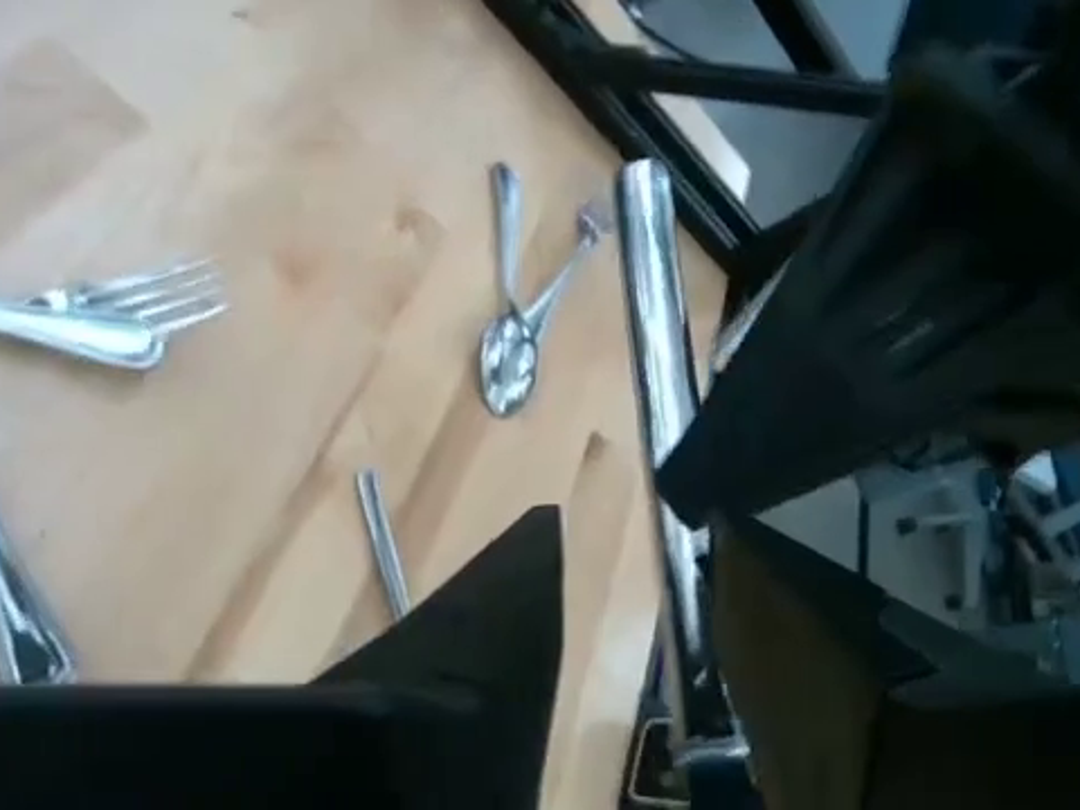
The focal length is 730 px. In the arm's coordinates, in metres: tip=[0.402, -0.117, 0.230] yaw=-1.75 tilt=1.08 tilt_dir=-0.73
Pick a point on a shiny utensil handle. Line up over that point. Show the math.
Shiny utensil handle: pixel (32, 655)
Spot straight below the gripper: (141, 690)
Gap right in the picture ≈ -0.036 m
Gap up in the picture ≈ 0.007 m
Picture right, in the arm's axes = (cos(yaw), sin(yaw)) = (cos(-1.75), sin(-1.75)) = (-0.178, -0.984)
Picture up, in the arm's axes = (-sin(yaw), cos(yaw)) = (0.984, -0.178)
Move = gap right × picture right + gap up × picture up = -0.036 × (-0.178, -0.984) + 0.007 × (0.984, -0.178) = (0.013, 0.034) m
New position = tip + move = (0.402, -0.117) + (0.013, 0.034) = (0.415, -0.083) m
Distance to move = √(0.013² + 0.034²) = 0.036 m
Lined up before the move (within 0.02 m)? 0.036 ≥ 0.02, so no
